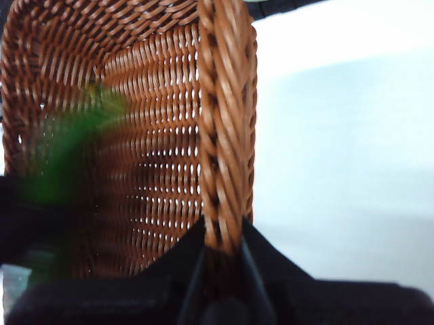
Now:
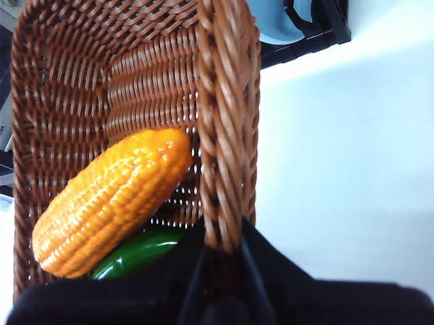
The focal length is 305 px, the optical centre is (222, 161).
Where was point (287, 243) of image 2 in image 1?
[352, 199]
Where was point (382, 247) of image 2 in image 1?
out of view
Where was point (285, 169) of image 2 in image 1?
[353, 115]
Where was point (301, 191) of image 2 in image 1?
[374, 141]
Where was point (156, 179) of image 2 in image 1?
moved
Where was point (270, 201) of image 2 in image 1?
[330, 151]
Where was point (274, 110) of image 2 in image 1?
[341, 46]
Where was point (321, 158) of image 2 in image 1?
[403, 104]
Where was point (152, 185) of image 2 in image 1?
moved
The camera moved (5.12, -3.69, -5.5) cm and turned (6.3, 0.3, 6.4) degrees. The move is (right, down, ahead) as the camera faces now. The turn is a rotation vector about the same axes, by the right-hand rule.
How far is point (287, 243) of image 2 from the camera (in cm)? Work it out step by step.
Same point in image 1: (352, 199)
Lens distortion: small
Corrected for the turn = (352, 199) rotated by (-6.3, -0.3, -6.4) degrees = (358, 218)
Parallax in x = 358 - 287 = 71 px
Pixels from centre = 358 - 222 = 136 px
Depth = (focal length · move right - pixels from centre · move ahead) / parallax = (305 · 5.12 - 136 · (-5.5)) / 71 = (1561.6 - (-748)) / 71 = 2309.6 / 71 = 32.5 cm
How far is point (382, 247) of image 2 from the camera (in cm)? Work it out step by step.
Same point in image 1: out of view, so can't triangulate
Depth ≈ 27.5 cm
